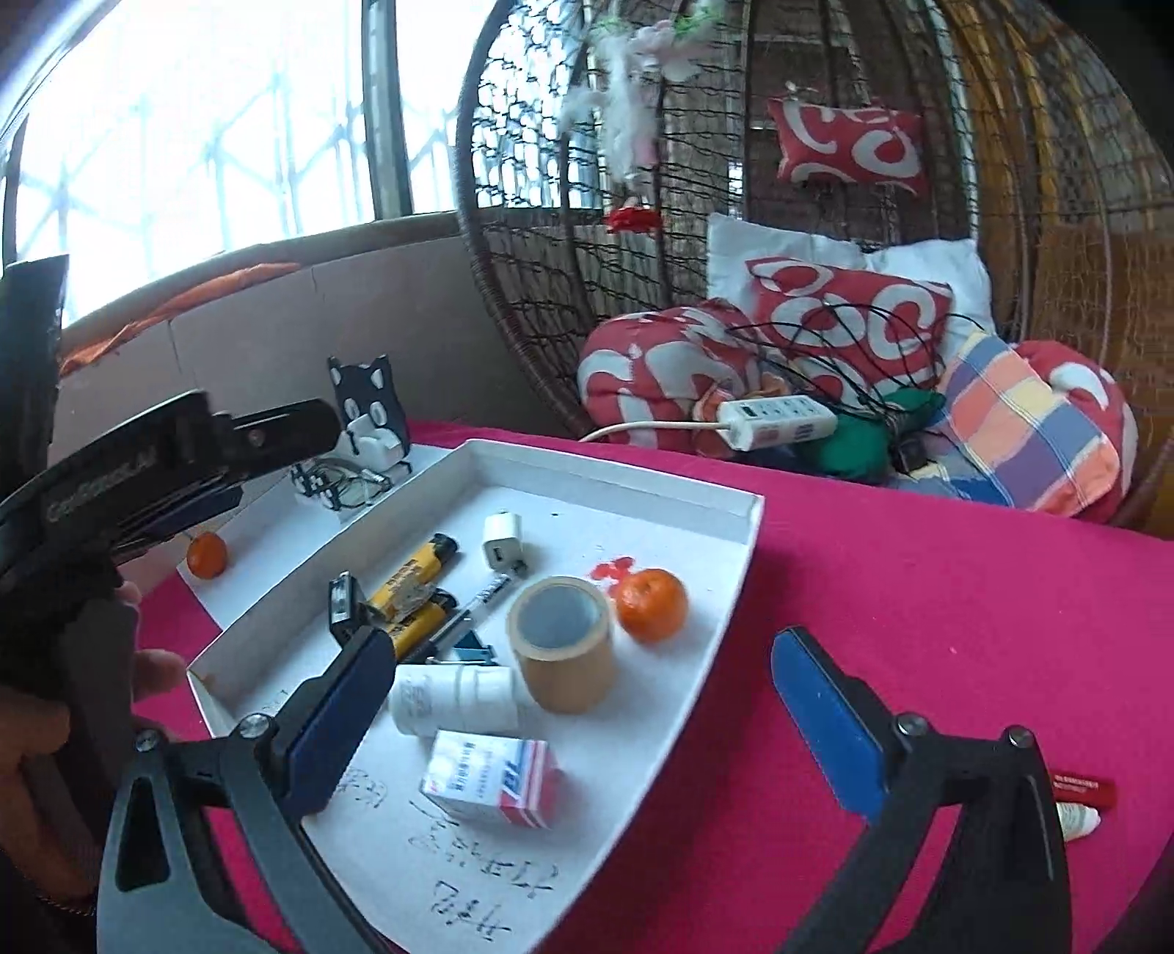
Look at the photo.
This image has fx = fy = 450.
> Looking at the gripper camera image, is the tape roll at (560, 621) wider than 3 in?
no
> What 3D move in camera directions (left/right, up/down, forward/back) takes the tape roll at (560, 621) to the position of the small red-and-white box at (478, 776)? In inches, please. Use signs: + is right and up and forward.
-1.2, -2.1, -2.1
